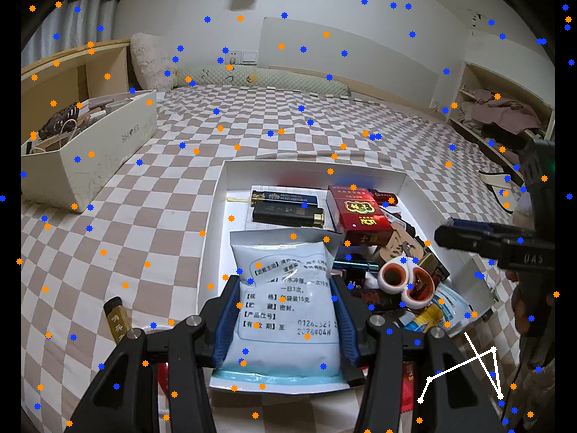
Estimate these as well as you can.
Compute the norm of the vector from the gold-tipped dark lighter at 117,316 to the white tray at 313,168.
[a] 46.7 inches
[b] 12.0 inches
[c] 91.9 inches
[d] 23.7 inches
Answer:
b
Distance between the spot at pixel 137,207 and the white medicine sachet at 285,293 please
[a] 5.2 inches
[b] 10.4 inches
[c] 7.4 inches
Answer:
b
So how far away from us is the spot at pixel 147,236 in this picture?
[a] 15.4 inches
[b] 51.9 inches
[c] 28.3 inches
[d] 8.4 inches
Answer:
d
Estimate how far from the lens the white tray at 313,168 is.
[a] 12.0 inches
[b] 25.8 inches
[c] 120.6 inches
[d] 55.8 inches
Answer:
a
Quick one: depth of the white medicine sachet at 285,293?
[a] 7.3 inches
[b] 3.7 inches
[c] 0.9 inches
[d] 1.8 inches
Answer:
b
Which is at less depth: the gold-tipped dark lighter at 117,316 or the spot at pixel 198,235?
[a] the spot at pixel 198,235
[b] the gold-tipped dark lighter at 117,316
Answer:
b
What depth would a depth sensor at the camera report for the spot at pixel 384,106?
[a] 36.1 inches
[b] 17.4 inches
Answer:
a
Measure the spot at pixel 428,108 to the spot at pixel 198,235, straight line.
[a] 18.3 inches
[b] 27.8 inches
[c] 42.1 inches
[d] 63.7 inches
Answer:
d
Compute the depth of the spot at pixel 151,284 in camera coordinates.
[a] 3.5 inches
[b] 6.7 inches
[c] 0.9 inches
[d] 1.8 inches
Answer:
b
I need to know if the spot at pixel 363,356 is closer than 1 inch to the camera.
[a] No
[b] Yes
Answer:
a
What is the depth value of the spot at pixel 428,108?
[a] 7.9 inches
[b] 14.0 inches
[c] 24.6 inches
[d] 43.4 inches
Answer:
d
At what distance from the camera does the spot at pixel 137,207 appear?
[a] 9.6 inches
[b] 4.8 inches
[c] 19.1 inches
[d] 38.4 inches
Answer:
a
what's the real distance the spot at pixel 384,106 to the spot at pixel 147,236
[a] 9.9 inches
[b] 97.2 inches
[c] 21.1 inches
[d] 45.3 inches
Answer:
d
